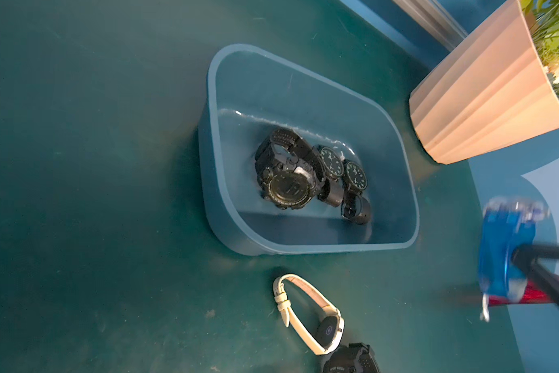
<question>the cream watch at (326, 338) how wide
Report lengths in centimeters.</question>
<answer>4.1 cm</answer>
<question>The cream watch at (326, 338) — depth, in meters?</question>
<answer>0.250 m</answer>
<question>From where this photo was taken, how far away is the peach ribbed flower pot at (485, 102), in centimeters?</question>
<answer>40.3 cm</answer>
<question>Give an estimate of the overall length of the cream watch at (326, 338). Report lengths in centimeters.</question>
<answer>7.8 cm</answer>
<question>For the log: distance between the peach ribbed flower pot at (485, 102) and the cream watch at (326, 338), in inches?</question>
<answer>15.8 in</answer>
